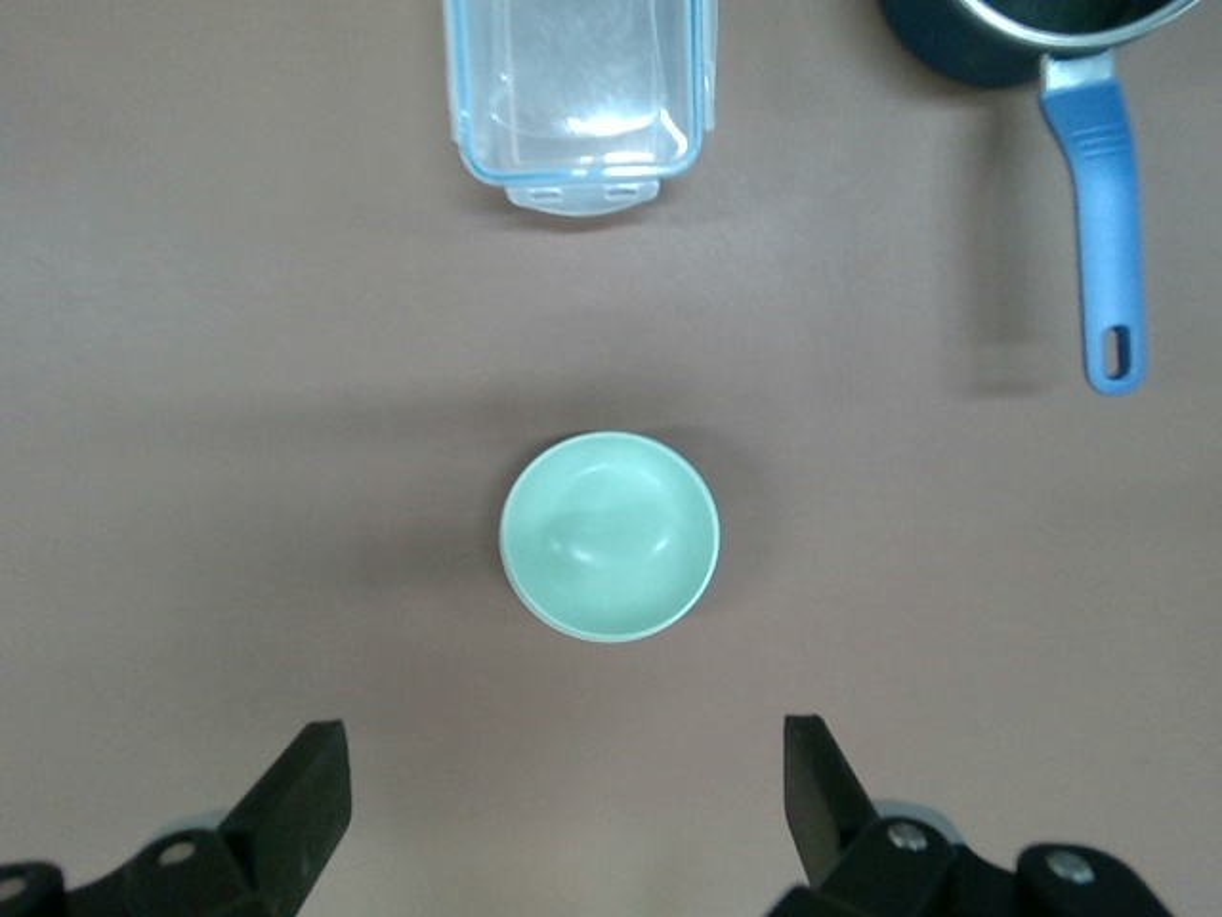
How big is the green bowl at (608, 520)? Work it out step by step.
Real size ≈ 13.5 cm
Edge pixels: (501, 536), (718, 536)
Apparent size = 718 - 501 = 217 px
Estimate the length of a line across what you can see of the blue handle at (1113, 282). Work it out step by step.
Real size ≈ 15.9 cm
Edge pixels: (1081, 84), (1131, 390)
Apparent size = sqrt((1131 - 1081)^2 + (390 - 84)^2) = 310 px
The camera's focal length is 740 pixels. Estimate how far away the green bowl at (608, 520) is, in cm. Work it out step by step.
Depth = focal length * real size / apparent size = 740 * 13.5 / 217 = 46.0 cm
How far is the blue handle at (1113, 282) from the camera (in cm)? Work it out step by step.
Depth = focal length * real size / apparent size = 740 * 15.9 / 310 = 38.0 cm
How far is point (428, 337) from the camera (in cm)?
48.1
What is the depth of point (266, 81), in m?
0.45
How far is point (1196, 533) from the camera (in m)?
0.49
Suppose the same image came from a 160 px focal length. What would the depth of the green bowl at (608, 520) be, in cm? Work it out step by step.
Depth = focal length * real size / apparent size = 160 * 13.5 / 217 = 10.0 cm
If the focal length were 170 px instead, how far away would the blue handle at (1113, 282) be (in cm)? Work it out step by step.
Depth = focal length * real size / apparent size = 170 * 15.9 / 310 = 8.7 cm
